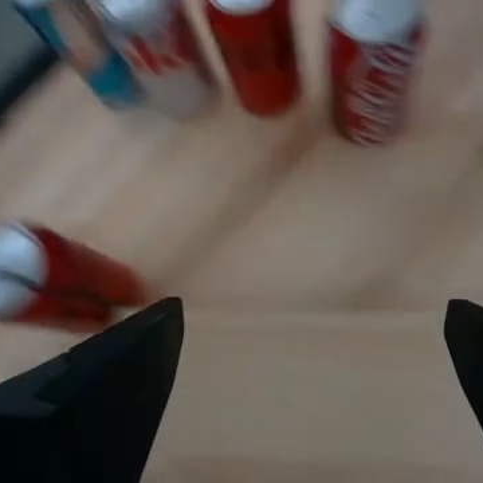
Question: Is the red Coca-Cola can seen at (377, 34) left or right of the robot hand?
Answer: The answer is right.

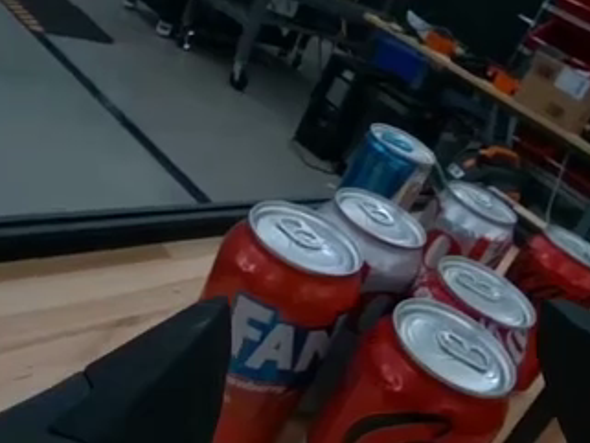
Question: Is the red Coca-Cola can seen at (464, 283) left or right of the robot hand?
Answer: The answer is right.

